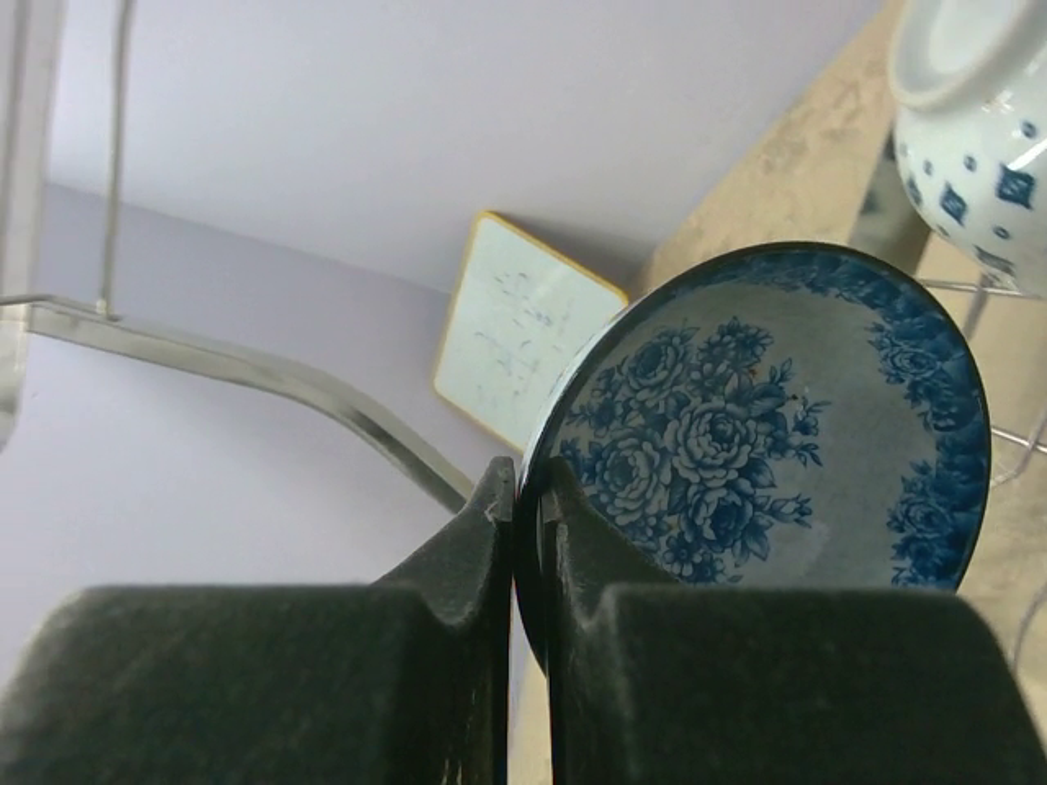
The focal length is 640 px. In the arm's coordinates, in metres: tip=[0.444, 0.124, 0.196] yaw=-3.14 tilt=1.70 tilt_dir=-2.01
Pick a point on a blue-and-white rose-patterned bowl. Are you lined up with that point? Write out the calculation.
Blue-and-white rose-patterned bowl: pixel (776, 424)
Spot straight below the gripper: (623, 494)
Gap right in the image ≈ 0.020 m
Gap up in the image ≈ 0.019 m
Image right, in the arm's axes = (cos(yaw), sin(yaw)) = (cos(-3.14), sin(-3.14)) = (-1.000, -0.002)
Image up, in the arm's axes = (-sin(yaw), cos(yaw)) = (0.002, -1.000)
Move = gap right × image right + gap up × image up = 0.020 × (-1.000, -0.002) + 0.019 × (0.002, -1.000) = (-0.020, -0.019) m
New position = tip + move = (0.444, 0.124) + (-0.020, -0.019) = (0.424, 0.105) m
Distance to move = √((-0.020)² + (-0.019)²) = 0.028 m
Lined up (within 0.02 m)? 0.028 ≥ 0.02, so no
